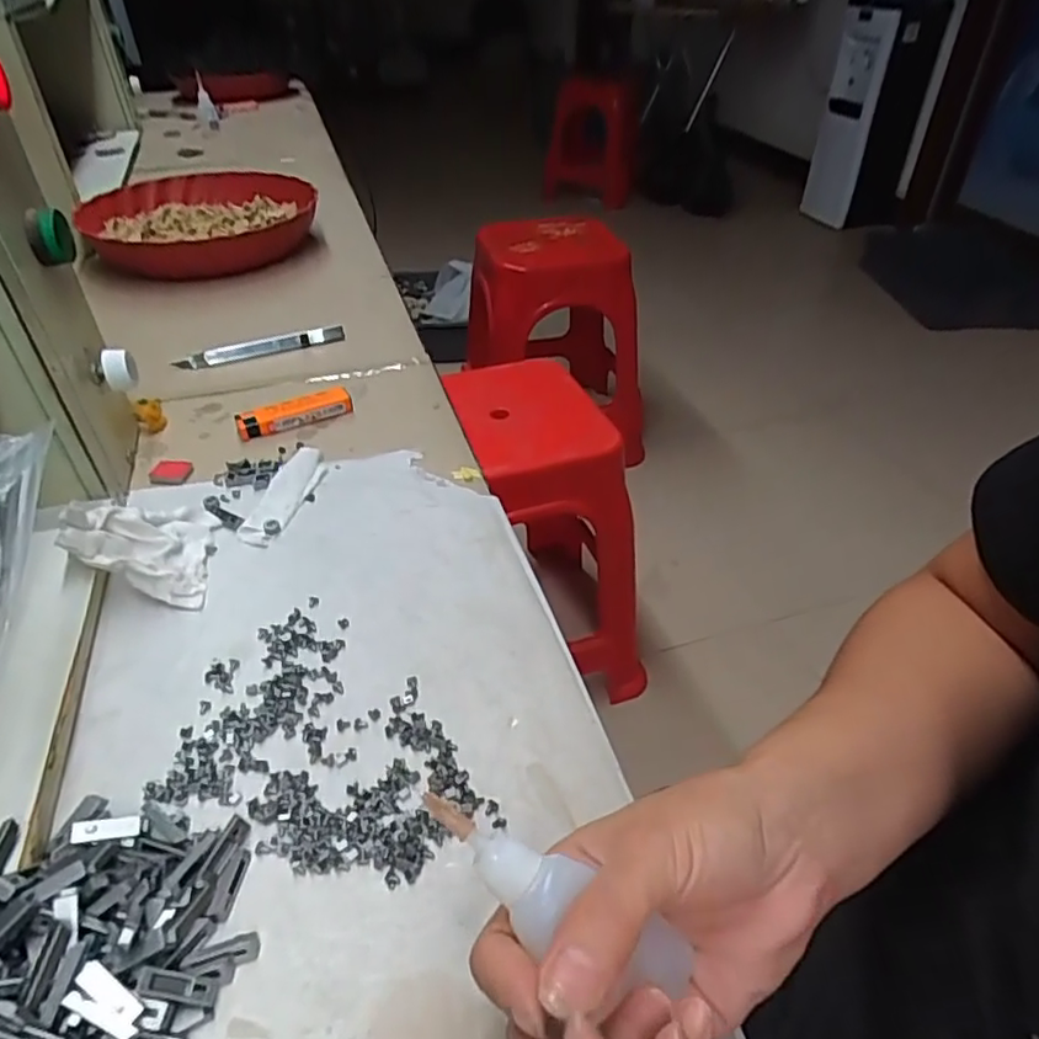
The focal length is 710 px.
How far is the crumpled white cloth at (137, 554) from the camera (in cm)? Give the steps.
Endpoints: (56, 538), (207, 562)
Real span: about 8.3 cm
Apparent span = sqrt((207 - 56)^2 + (562 - 538)^2) = 153 px
Distance = focal length * real span / apparent span = 710 * 8.3 / 153 = 38.5 cm
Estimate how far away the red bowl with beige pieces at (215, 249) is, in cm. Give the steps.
Endpoints: (77, 231), (316, 211)
Real span: about 26.2 cm
Apparent span = sqrt((316 - 77)^2 + (231 - 211)^2) = 240 px
Distance = focal length * real span / apparent span = 710 * 26.2 / 240 = 77.5 cm
